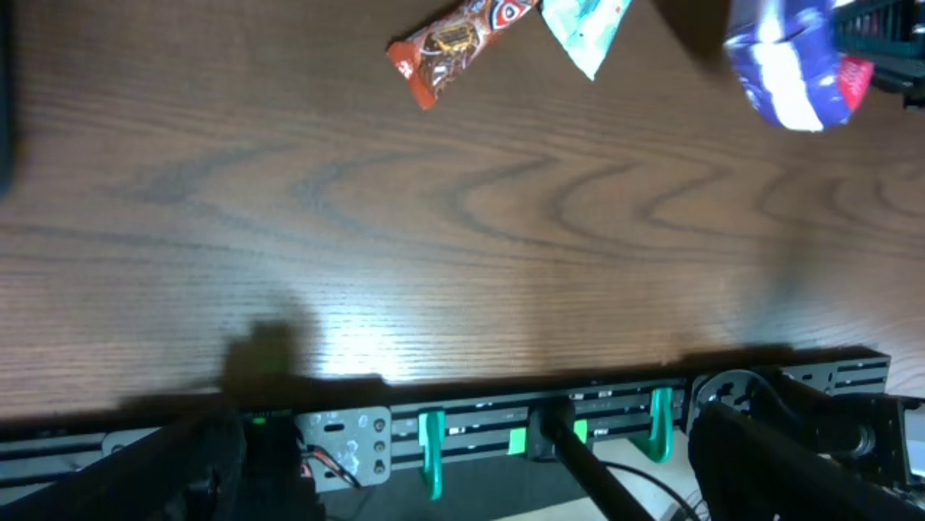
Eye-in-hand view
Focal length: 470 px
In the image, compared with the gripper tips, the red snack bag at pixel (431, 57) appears higher.
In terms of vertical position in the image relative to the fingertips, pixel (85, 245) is further up.
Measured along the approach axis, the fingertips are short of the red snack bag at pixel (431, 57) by 310mm.
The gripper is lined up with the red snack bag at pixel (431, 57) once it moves 26mm left and 55mm up.
